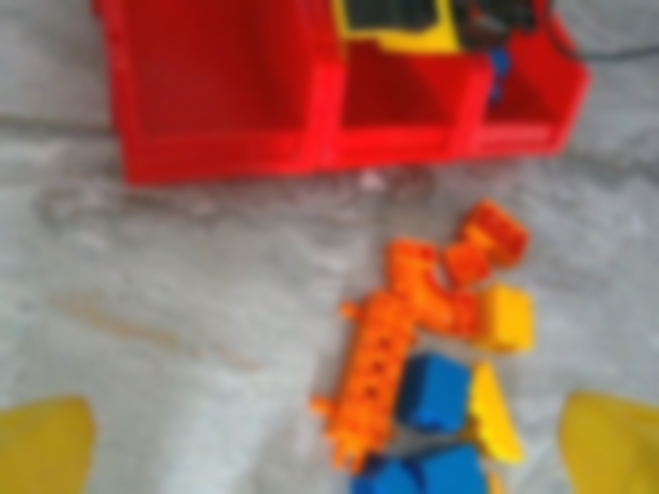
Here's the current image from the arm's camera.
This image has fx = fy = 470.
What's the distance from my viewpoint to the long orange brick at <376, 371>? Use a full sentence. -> Relative to the camera, the long orange brick at <376, 371> sits at a depth of 292 mm.
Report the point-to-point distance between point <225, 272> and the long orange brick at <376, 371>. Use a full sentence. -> The actual distance between point <225, 272> and the long orange brick at <376, 371> is close to 113 mm.
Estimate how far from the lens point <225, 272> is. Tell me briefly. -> Point <225, 272> is at a depth of 290 mm.
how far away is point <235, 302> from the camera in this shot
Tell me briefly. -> Measured from the camera, point <235, 302> is 286 mm away.
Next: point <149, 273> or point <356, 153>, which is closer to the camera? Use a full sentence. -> From the camera's viewpoint, the closer of point <149, 273> and point <356, 153> is point <149, 273>.
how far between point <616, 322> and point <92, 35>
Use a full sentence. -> Point <92, 35> lies at a distance from point <616, 322> of about 476 mm.
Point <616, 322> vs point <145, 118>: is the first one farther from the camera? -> Yes
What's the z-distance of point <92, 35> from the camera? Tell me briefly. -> The z-distance from the camera to point <92, 35> is 309 mm.
